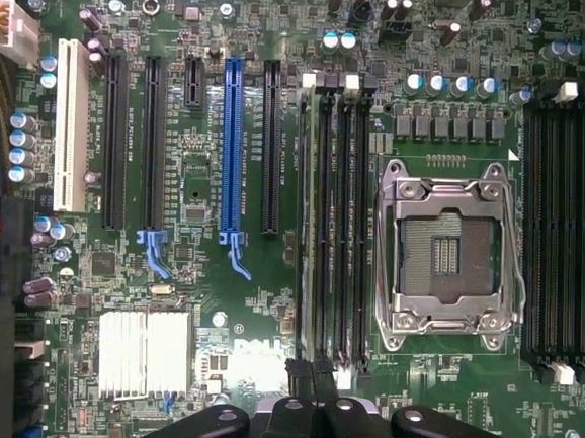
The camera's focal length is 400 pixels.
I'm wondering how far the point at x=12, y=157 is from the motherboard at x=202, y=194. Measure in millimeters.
97 millimeters
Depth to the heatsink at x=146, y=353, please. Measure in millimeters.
202 millimeters
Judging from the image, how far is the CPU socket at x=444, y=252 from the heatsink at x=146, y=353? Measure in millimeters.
166 millimeters
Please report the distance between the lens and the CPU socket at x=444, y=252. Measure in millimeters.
216 millimeters
